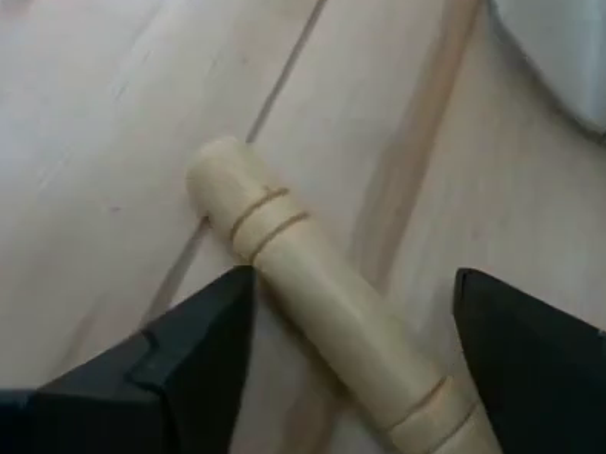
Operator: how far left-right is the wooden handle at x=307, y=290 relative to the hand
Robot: left: 0.4 in
